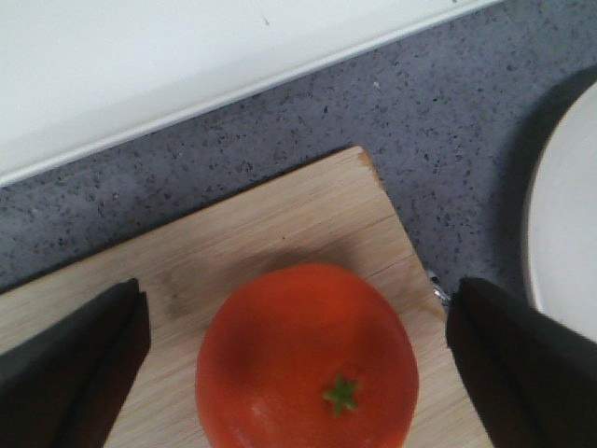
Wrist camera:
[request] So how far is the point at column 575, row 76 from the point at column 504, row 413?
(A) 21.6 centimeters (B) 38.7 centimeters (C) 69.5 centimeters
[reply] (A)
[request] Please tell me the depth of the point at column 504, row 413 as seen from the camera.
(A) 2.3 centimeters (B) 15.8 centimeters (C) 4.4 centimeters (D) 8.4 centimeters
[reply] (D)
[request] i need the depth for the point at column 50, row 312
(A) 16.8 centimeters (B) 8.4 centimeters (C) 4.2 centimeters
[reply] (A)
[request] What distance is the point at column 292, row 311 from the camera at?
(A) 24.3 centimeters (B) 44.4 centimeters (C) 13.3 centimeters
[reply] (C)
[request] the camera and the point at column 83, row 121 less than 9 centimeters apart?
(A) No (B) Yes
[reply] (A)
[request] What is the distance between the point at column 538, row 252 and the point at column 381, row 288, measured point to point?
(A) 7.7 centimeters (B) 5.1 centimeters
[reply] (A)
